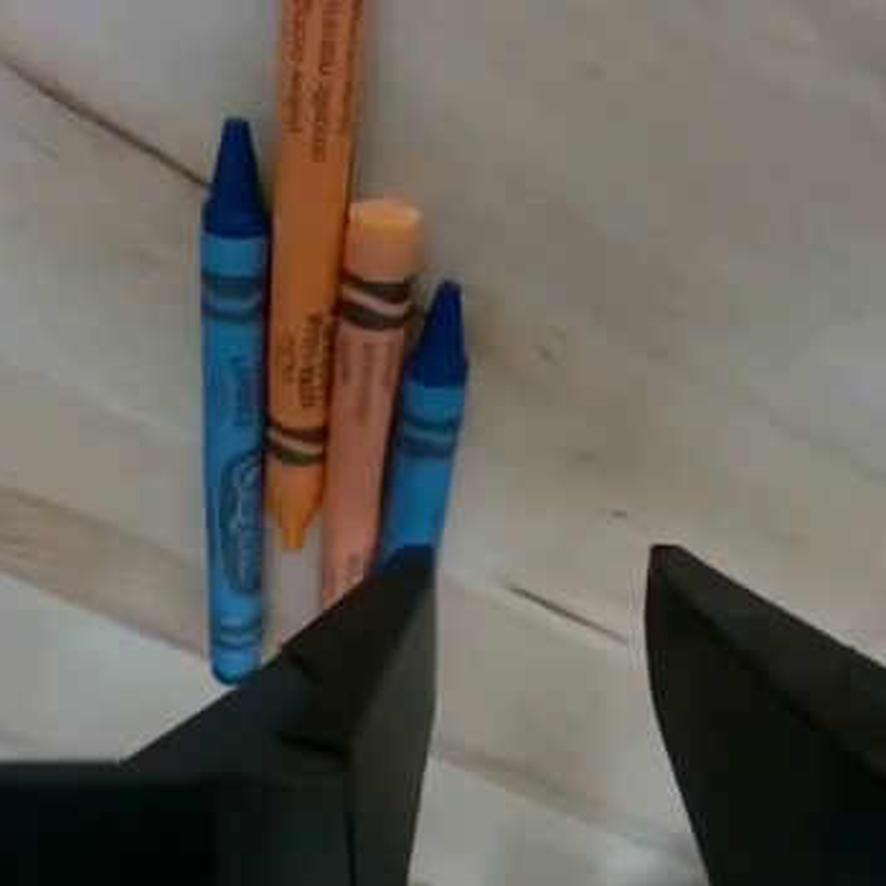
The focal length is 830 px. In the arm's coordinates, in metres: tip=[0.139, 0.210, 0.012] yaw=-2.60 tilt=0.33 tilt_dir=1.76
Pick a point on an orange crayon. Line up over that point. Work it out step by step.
Orange crayon: at (379, 239)
Where the gripper would land: (564, 514)
Gap right in the image ≈ -0.024 m
Gap up in the image ≈ 0.042 m
Image right, in the arm's axes = (cos(yaw), sin(yaw)) = (cos(-2.60), sin(-2.60)) = (-0.857, -0.516)
Image up, in the arm's axes = (-sin(yaw), cos(yaw)) = (0.516, -0.857)
Move = gap right × image right + gap up × image up = -0.024 × (-0.857, -0.516) + 0.042 × (0.516, -0.857) = (0.042, -0.024) m
New position = tip + move = (0.139, 0.210) + (0.042, -0.024) = (0.181, 0.186) m
Length of the move = √(0.042² + (-0.024)²) = 0.048 m
Lined up before moving (within 0.02 m)? 0.048 ≥ 0.02, so no
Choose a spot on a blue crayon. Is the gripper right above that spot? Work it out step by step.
Blue crayon: at (437, 366)
Where the gripper would land: (564, 514)
Gap right in the image ≈ -0.017 m
Gap up in the image ≈ 0.026 m
Image right, in the arm's axes = (cos(yaw), sin(yaw)) = (cos(-2.60), sin(-2.60)) = (-0.857, -0.516)
Image up, in the arm's axes = (-sin(yaw), cos(yaw)) = (0.516, -0.857)
Move = gap right × image right + gap up × image up = -0.017 × (-0.857, -0.516) + 0.026 × (0.516, -0.857) = (0.028, -0.014) m
New position = tip + move = (0.139, 0.210) + (0.028, -0.014) = (0.167, 0.196) m
Length of the move = √(0.028² + (-0.014)²) = 0.031 m
Lined up (within 0.02 m)? 0.031 ≥ 0.02, so no
